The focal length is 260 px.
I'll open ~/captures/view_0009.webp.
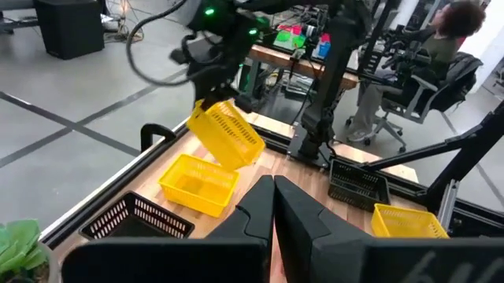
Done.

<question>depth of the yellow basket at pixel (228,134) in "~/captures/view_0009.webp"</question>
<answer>Approximately 0.50m.</answer>
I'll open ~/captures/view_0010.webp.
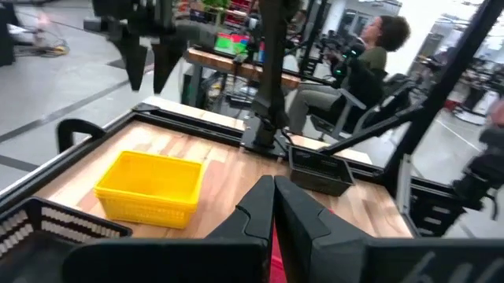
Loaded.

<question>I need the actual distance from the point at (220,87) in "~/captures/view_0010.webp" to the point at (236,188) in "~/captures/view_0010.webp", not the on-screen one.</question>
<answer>Looks like 2.33m.</answer>
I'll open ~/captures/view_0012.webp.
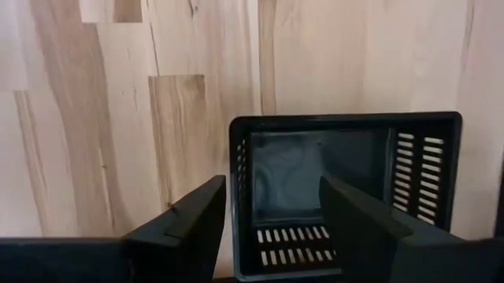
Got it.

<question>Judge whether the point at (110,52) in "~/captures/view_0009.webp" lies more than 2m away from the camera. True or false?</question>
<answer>True</answer>
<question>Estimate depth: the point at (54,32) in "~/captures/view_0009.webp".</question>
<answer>2.72m, roughly.</answer>
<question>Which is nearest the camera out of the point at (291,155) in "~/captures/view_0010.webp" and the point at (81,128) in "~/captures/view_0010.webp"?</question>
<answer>Closer: the point at (81,128) in "~/captures/view_0010.webp"</answer>
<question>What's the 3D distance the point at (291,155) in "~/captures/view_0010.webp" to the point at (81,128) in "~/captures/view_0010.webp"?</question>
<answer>0.49m or so.</answer>
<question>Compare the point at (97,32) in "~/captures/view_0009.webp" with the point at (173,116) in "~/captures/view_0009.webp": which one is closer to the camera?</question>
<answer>Closer: the point at (173,116) in "~/captures/view_0009.webp"</answer>
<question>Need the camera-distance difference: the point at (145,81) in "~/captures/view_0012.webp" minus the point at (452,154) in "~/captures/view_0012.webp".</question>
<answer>Estimated 0.03m.</answer>
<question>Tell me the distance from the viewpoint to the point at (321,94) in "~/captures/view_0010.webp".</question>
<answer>Depth: 1.79m.</answer>
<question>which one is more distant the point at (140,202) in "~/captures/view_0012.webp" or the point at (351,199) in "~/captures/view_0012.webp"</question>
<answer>That's the point at (140,202) in "~/captures/view_0012.webp".</answer>
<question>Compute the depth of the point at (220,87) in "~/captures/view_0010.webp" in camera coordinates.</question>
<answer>2.75m, roughly.</answer>
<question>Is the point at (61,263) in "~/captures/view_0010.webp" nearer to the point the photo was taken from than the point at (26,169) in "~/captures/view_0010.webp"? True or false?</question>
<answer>True</answer>
